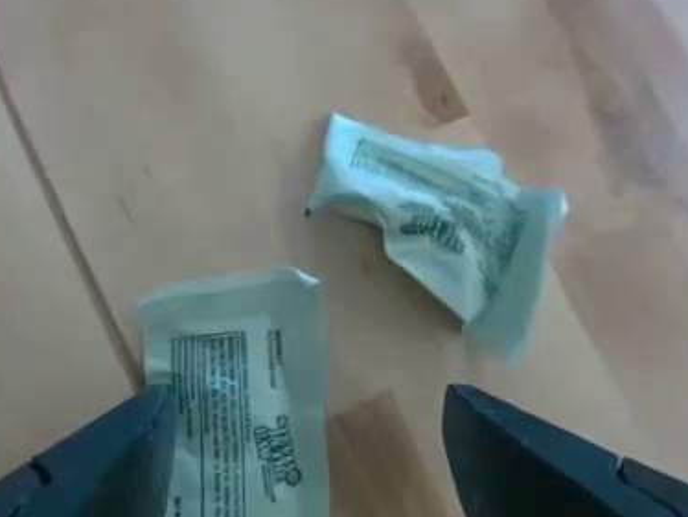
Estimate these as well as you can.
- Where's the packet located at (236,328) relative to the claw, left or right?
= left
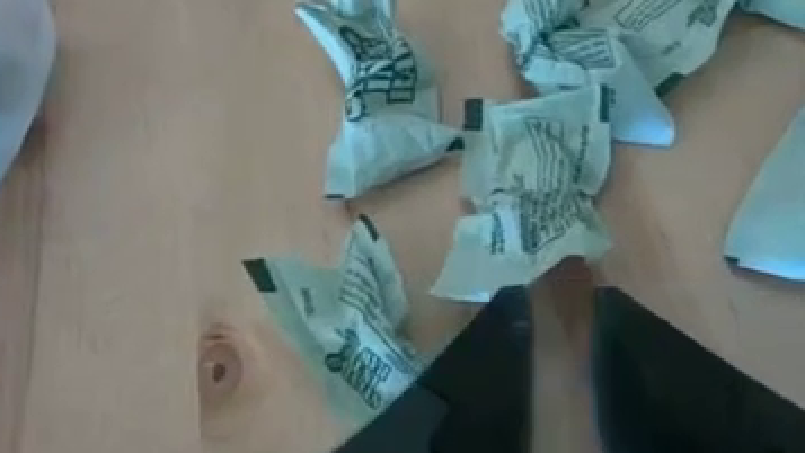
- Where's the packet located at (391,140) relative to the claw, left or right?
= left
